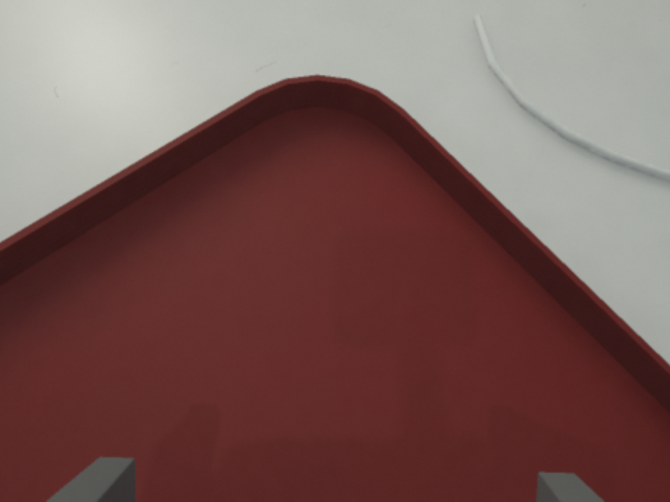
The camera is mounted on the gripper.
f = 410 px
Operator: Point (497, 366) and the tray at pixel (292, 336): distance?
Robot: 81 millimeters
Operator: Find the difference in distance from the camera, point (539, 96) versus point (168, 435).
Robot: 72 millimeters
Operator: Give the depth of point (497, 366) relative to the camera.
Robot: 160 millimeters
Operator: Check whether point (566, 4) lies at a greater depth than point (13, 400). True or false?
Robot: true
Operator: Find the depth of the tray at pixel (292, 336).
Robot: 156 millimeters
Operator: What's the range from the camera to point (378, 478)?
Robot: 143 millimeters
